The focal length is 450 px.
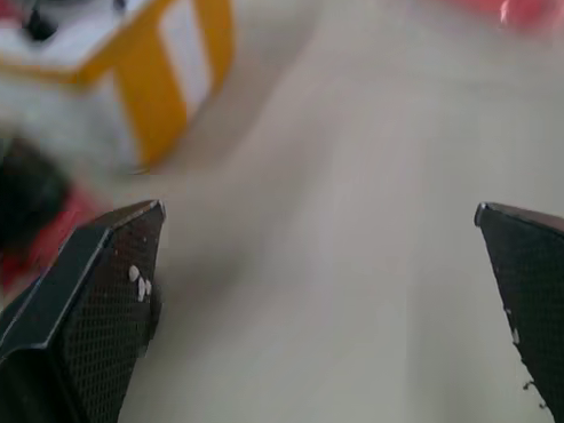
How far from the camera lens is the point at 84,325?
0.062 metres

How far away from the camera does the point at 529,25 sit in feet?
1.036

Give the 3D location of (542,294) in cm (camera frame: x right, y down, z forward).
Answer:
(4.5, 1.4, 8.0)

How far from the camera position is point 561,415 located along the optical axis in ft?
0.246

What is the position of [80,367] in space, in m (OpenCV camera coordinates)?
(-0.027, 0.021, 0.061)

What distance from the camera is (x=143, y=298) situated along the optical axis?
8.4cm

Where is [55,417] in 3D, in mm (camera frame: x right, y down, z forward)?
(-31, 28, 61)

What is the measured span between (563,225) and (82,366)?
81 millimetres

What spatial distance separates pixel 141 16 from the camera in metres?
0.233

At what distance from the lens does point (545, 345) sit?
79 millimetres

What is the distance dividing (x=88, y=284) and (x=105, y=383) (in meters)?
0.016

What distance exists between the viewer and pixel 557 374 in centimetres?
7.6

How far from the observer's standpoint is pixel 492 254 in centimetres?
9.9

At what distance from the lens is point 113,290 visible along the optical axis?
7.1cm

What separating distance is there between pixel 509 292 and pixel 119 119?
8.17 inches
